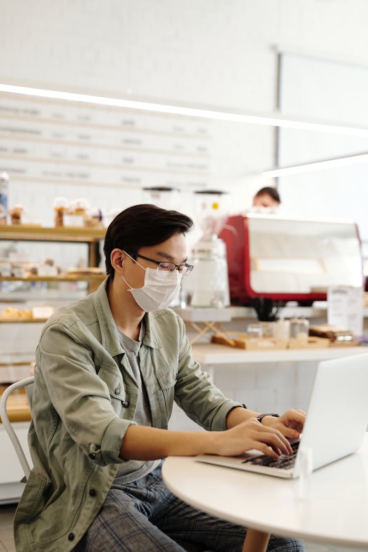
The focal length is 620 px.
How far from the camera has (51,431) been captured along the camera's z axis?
1618 millimetres

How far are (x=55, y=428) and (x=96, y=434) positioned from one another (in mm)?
249

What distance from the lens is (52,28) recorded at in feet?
17.2

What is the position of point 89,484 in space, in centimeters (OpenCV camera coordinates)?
(-23, 50, 150)

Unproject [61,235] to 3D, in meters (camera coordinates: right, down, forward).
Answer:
(-0.65, -0.22, 3.29)

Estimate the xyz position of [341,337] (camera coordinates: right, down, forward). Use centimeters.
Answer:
(94, 37, 371)

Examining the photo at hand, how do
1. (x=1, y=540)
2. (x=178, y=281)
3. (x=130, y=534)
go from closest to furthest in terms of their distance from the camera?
(x=130, y=534), (x=178, y=281), (x=1, y=540)

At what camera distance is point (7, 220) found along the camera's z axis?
325cm

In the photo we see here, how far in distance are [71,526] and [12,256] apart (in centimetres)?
209

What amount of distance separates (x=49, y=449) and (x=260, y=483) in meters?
0.60

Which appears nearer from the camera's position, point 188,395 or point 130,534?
point 130,534

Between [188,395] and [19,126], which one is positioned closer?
[188,395]

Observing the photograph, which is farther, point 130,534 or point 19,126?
point 19,126

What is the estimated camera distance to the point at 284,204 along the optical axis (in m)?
6.32

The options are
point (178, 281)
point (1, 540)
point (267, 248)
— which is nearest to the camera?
point (178, 281)

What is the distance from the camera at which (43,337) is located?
161cm

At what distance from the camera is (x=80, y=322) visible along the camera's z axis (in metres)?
1.62

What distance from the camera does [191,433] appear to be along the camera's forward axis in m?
1.46

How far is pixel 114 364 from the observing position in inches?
64.5

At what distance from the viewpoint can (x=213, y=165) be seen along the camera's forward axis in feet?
19.6

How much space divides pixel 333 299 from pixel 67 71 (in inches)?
121

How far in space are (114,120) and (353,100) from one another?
2.71m

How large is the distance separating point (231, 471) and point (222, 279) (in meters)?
2.13
